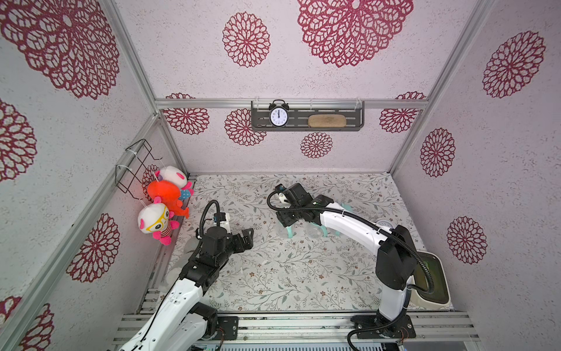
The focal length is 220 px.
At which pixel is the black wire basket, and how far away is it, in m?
(127, 172), 0.763 m
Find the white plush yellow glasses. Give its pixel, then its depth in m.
(155, 217), 0.818 m
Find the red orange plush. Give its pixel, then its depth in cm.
(169, 196), 91.3 cm
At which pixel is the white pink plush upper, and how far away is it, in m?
(174, 174), 0.952 m
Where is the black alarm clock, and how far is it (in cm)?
(278, 109), 90.9 cm
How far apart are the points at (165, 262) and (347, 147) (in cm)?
103.2
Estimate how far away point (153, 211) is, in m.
0.824
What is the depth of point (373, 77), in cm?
88.1
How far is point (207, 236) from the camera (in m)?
0.590
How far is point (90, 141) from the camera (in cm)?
64.2
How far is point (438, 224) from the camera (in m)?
0.942
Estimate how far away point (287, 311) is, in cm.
80.0
